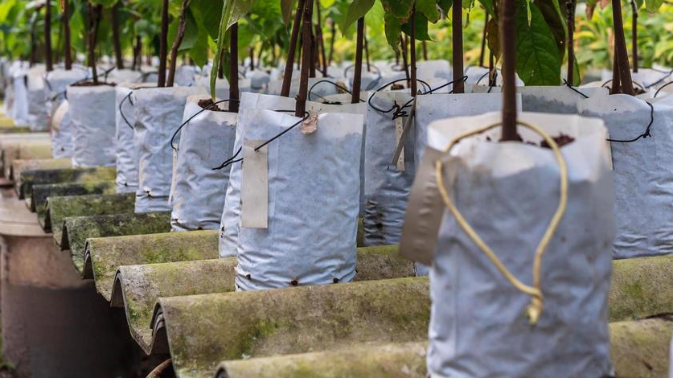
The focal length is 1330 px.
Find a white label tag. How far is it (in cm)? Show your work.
Location: (255, 187)
Endpoints: (255, 141), (255, 228)
Apparent size = 228 − 141 = 87 px
Physical size ≈ 9.1 cm
Distance = focal length × physical size ÷ apparent size = 1330 × 9.1 ÷ 87 = 139.1 cm
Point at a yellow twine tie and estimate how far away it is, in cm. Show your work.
Location: (547, 231)
Endpoints: (489, 125), (535, 321)
Apparent size = √((535 − 489)² + (321 − 125)²) = 201 px
Physical size ≈ 15.1 cm
Distance = focal length × physical size ÷ apparent size = 1330 × 15.1 ÷ 201 = 99.9 cm
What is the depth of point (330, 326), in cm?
128.1
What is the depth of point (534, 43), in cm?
152.3
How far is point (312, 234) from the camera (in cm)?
141.1
